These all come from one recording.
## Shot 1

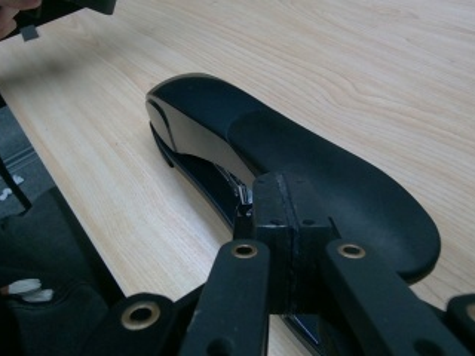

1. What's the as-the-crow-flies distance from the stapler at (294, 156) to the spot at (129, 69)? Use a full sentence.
The 3D distance between the stapler at (294, 156) and the spot at (129, 69) comes to 29.6 cm.
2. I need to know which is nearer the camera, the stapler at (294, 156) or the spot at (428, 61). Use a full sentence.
From the camera's viewpoint, the closer of the stapler at (294, 156) and the spot at (428, 61) is the stapler at (294, 156).
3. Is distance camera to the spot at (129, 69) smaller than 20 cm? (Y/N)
N
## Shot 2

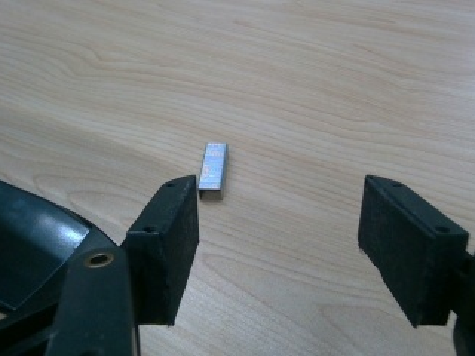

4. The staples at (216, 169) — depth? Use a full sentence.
The z-distance from the camera to the staples at (216, 169) is 17.8 cm.
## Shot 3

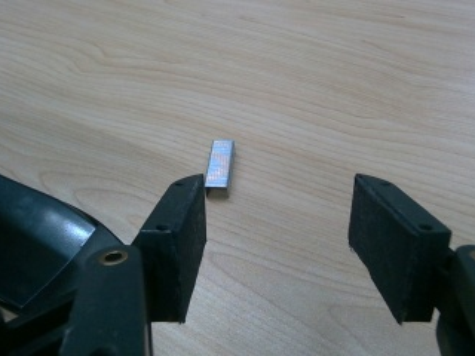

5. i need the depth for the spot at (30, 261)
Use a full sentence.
The depth of the spot at (30, 261) is 14.4 cm.
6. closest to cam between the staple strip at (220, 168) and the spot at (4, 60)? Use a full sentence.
Comparing the staple strip at (220, 168) and the spot at (4, 60), the smaller distance from the camera belongs to the staple strip at (220, 168).
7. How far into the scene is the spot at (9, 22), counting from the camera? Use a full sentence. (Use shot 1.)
Seen from the camera, the spot at (9, 22) lies at a depth of 36.2 cm.
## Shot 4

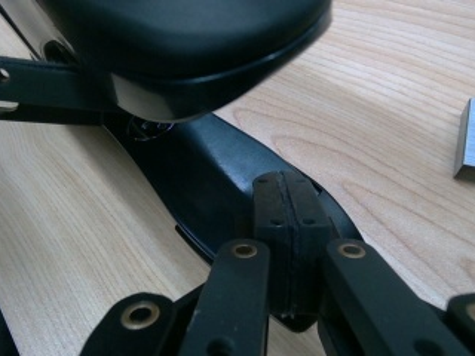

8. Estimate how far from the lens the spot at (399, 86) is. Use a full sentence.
The spot at (399, 86) has a depth from the camera of 15.1 cm.
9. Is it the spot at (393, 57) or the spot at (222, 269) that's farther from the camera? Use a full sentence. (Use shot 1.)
Between the spot at (393, 57) and the spot at (222, 269), the object deeper in the scene is the spot at (393, 57).
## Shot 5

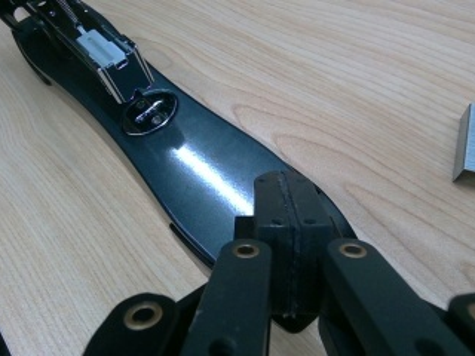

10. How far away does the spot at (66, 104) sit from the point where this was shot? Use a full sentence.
The spot at (66, 104) has a depth from the camera of 18.6 cm.
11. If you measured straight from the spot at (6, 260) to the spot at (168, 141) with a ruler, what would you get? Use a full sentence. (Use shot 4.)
As the crow flies, the spot at (6, 260) to the spot at (168, 141) is 9.0 cm.
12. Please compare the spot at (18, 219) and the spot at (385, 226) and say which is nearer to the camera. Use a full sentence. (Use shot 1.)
Looking at the spot at (18, 219) and the spot at (385, 226), what sits nearer the lens is the spot at (385, 226).
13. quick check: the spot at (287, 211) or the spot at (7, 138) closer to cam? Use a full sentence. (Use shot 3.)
Comparing how far the spot at (287, 211) and the spot at (7, 138) are from the camera, the nearer is the spot at (287, 211).
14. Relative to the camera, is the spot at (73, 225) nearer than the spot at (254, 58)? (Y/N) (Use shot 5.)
Y
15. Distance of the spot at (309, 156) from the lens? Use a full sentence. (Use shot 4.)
The image puts the spot at (309, 156) at a depth of 14.2 cm.
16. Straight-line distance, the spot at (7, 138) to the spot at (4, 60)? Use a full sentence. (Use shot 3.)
From the spot at (7, 138) to the spot at (4, 60) it is 11.0 cm.
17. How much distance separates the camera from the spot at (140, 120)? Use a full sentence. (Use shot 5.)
Along the camera's viewing axis, the spot at (140, 120) is 14.5 cm out.
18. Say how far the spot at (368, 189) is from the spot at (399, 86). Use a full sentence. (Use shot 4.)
The 3D distance between the spot at (368, 189) and the spot at (399, 86) comes to 6.0 cm.
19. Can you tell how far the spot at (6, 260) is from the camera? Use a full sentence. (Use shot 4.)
Looking through the camera, the spot at (6, 260) is about 14.9 cm away.
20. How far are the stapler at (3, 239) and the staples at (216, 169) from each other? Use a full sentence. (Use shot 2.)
From the stapler at (3, 239) to the staples at (216, 169) it is 10.5 cm.
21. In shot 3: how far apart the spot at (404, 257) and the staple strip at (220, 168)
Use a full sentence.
A straight line from the spot at (404, 257) to the staple strip at (220, 168) would be 11.8 cm long.
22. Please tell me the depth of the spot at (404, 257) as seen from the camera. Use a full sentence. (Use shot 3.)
The range from the camera to the spot at (404, 257) is 7.1 cm.
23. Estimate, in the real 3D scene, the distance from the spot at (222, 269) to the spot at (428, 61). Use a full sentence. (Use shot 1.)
The distance separating the spot at (222, 269) and the spot at (428, 61) is roughly 33.4 cm.
